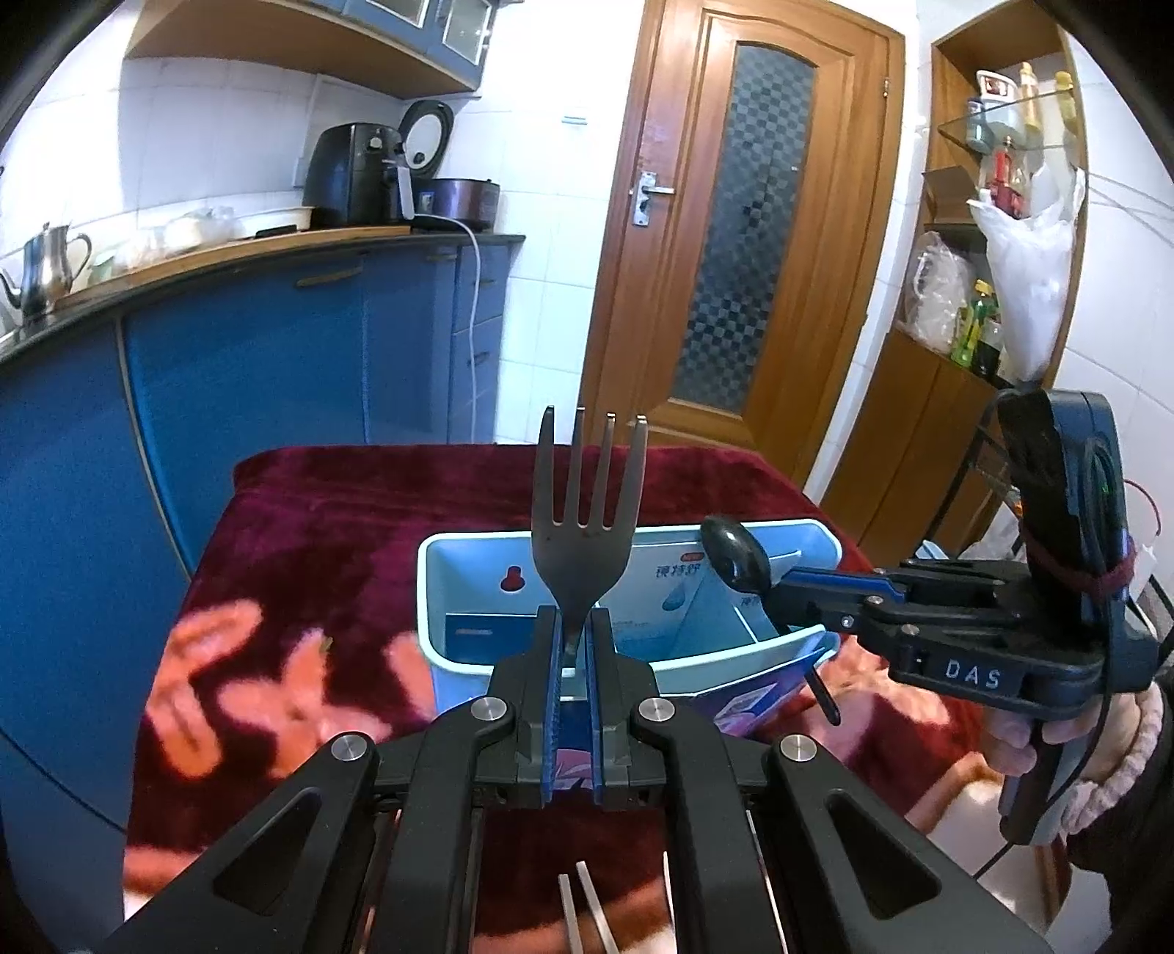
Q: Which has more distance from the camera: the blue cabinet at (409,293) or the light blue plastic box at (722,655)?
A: The farther one is the blue cabinet.
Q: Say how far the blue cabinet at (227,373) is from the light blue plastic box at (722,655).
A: Estimated: 0.630 m.
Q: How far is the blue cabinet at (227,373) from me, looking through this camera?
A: Its depth is about 0.445 m.
